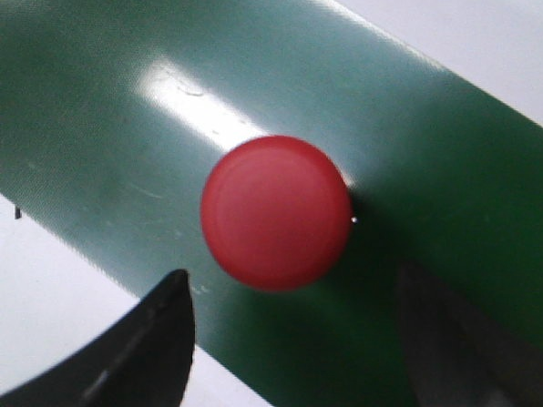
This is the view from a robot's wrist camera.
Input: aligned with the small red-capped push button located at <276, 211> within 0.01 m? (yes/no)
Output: No.
